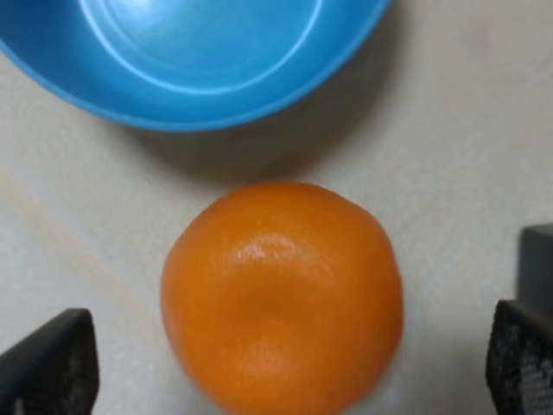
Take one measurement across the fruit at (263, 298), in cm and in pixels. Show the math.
Physical span ~ 7.3 cm
Endpoints: (162, 298), (402, 298)
Span in the image = 402 - 162 = 240 px
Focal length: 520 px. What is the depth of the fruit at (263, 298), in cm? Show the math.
Depth = focal length * physical span / span in the image = 520 * 7.3 / 240 = 15.8 cm
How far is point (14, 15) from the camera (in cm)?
15.3
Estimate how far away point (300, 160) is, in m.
0.19
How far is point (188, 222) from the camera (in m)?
0.20
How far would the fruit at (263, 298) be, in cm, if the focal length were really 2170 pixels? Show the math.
Depth = focal length * physical span / span in the image = 2170 * 7.3 / 240 = 66.0 cm
